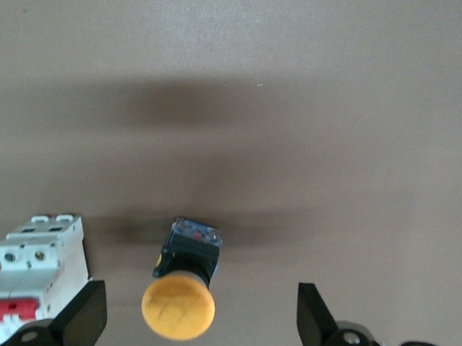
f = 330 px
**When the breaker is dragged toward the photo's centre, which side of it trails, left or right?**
left

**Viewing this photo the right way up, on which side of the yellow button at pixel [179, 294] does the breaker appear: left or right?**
left

